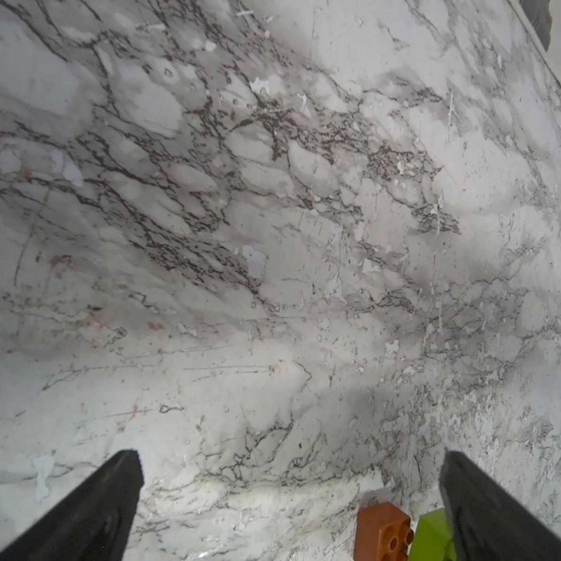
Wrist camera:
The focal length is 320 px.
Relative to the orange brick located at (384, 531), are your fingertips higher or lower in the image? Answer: higher
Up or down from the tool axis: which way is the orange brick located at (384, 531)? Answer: down
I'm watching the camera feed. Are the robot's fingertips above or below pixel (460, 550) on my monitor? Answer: above
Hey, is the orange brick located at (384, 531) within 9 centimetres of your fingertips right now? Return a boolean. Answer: false
